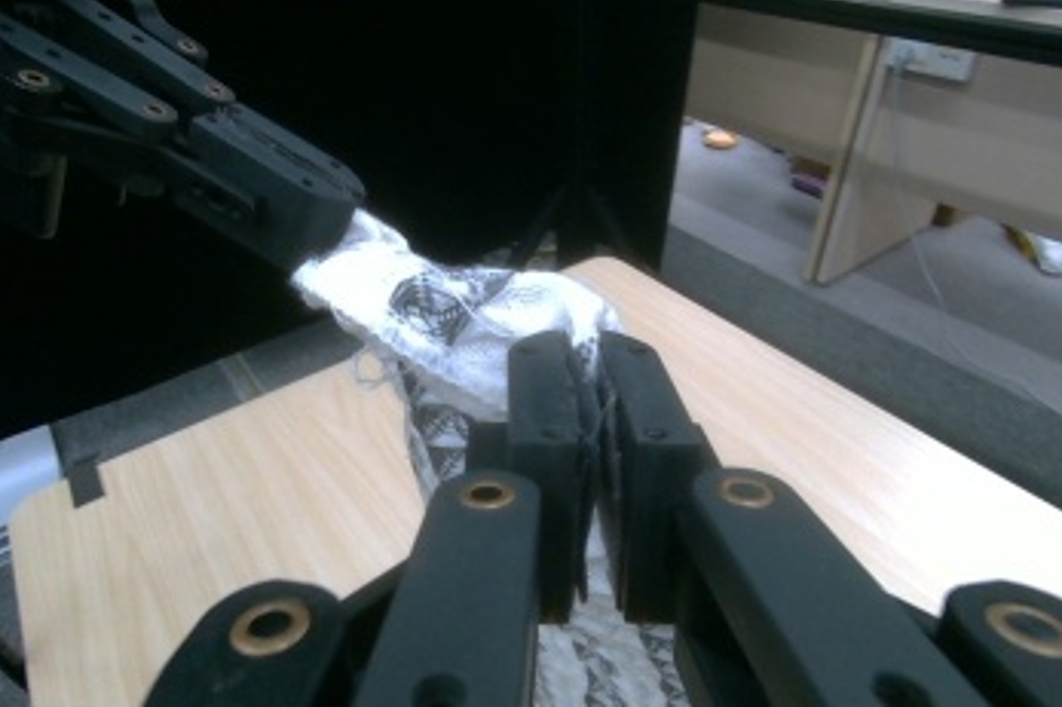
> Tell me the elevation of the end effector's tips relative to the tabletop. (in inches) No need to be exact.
12 inches.
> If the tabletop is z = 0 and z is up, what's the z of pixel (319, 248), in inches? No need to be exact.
12 inches.
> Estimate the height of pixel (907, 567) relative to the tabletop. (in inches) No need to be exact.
0 inches.
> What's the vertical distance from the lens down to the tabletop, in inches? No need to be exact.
15 inches.
